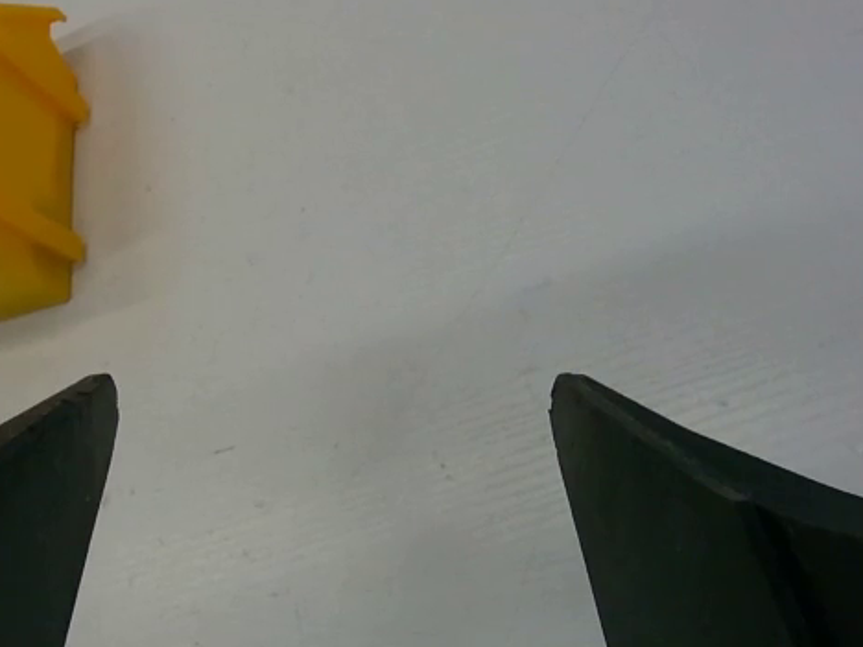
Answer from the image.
Cropping away the half of the image with the yellow plastic bin at (10, 251), which half would be kept, left or right?
A. left
B. right
B
With x increasing rightward, is the step dx from the yellow plastic bin at (10, 251) to the image centre positive?
A. no
B. yes
B
